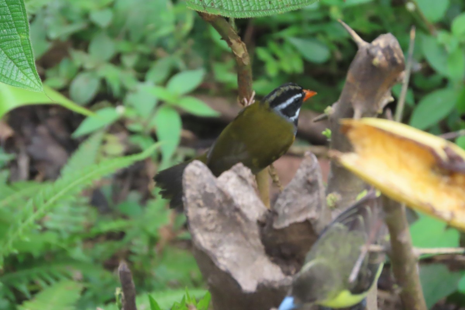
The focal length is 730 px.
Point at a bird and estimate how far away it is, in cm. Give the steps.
Pixel: (246, 140)
Edges: (162, 195), (316, 92)
Span in pixels = √((316 - 162)² + (195 - 92)²) = 185 px
Real span ≈ 18.0 cm
Distance from the camera = focal length × real span / span in pixels = 730 × 18.0 / 185 = 71.0 cm
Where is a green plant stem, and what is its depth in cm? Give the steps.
Pixel: (241, 81)
Edges: (223, 18), (269, 205)
Span in pixels = √((269 - 223)² + (205 - 18)²) = 193 px
Real span ≈ 16.0 cm
Distance from the camera = focal length × real span / span in pixels = 730 × 16.0 / 193 = 60.5 cm
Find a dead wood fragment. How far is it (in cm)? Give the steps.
Pixel: (362, 102)
Edges: (337, 207), (385, 34)
Span in pixels = √((385 - 337)² + (207 - 34)²) = 180 px
Real span ≈ 14.0 cm
Distance from the camera = focal length × real span / span in pixels = 730 × 14.0 / 180 = 56.8 cm
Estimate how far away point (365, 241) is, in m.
0.476
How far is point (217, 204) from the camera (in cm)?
50.6
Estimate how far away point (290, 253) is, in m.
0.524
